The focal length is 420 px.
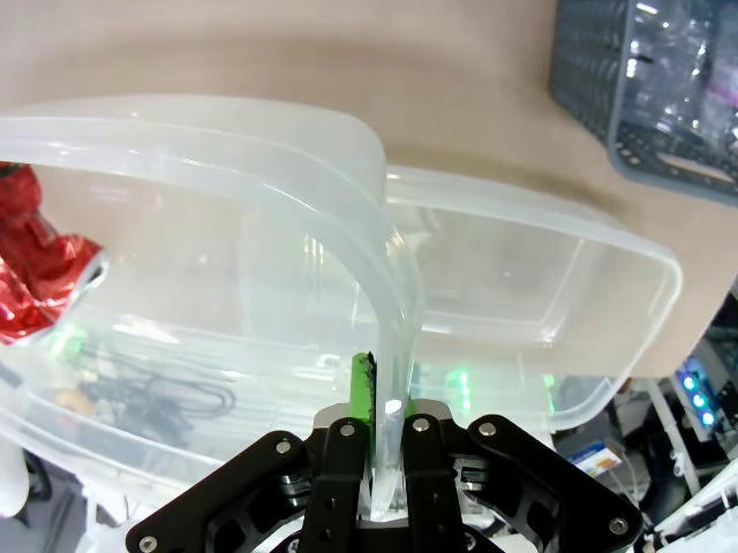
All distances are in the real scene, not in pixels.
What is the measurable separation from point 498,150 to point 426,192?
119 mm

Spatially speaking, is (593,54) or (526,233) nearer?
(593,54)

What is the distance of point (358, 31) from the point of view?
260 mm

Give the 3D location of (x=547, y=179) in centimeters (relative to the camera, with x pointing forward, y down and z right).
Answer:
(32.1, -8.8, 14.8)

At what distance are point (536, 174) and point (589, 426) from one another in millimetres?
1471

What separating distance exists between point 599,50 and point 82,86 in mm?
392

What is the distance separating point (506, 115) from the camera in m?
0.292

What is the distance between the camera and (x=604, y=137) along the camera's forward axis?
18.9cm

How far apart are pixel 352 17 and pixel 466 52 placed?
85 millimetres

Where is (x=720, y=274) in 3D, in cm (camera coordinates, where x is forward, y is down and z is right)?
(36.7, -1.2, 41.0)

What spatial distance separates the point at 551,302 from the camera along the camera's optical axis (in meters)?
0.398

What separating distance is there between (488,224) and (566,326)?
0.161 meters

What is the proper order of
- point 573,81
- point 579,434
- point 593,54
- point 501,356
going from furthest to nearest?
point 579,434 → point 501,356 → point 573,81 → point 593,54

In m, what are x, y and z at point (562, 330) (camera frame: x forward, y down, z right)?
(0.419, 0.049, 0.208)

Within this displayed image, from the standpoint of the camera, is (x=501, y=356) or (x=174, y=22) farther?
(x=501, y=356)

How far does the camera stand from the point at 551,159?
0.310m

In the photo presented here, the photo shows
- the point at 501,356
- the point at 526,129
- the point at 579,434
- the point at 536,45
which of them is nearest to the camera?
the point at 536,45

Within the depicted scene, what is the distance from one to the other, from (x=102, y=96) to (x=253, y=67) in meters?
0.142

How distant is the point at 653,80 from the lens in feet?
0.834

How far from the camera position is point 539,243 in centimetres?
35.8

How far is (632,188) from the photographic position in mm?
318

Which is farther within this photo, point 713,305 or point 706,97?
point 713,305

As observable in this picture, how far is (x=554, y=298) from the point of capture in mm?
395
